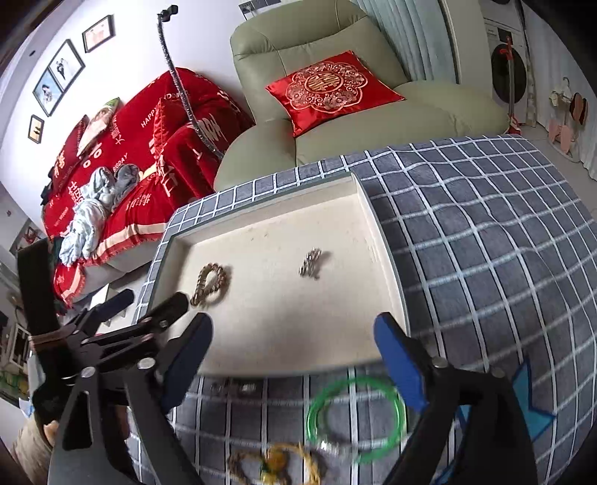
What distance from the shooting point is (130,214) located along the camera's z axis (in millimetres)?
902

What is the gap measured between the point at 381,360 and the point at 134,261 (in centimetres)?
138.5

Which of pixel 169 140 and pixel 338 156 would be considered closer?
pixel 338 156

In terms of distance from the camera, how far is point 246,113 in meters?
1.260

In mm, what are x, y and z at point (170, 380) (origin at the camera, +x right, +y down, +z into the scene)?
(-45, 46, 66)

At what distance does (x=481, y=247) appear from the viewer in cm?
17.4

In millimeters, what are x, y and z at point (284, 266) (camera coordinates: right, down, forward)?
(-9, 12, 251)

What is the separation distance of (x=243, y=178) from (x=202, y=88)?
1.004 metres

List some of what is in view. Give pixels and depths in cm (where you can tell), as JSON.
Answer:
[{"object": "cream tray", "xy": [388, 269], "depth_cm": 18.9}, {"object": "blue checked cloth", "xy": [485, 261], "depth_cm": 16.6}, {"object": "green bangle", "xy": [356, 418]}, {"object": "brown bead bracelet", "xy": [211, 284]}, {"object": "amber stone", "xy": [274, 465]}]

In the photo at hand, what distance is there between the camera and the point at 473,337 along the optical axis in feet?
0.451

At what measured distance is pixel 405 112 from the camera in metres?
0.521

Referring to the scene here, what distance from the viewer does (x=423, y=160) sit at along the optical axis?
26.9 cm

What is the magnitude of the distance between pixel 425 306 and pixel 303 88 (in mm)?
822

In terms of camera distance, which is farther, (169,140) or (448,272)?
(169,140)

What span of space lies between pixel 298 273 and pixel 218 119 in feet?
3.626

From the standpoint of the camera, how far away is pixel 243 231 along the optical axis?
31.3cm

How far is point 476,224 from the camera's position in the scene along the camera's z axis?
18.8 centimetres

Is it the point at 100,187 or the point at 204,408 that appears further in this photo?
the point at 100,187
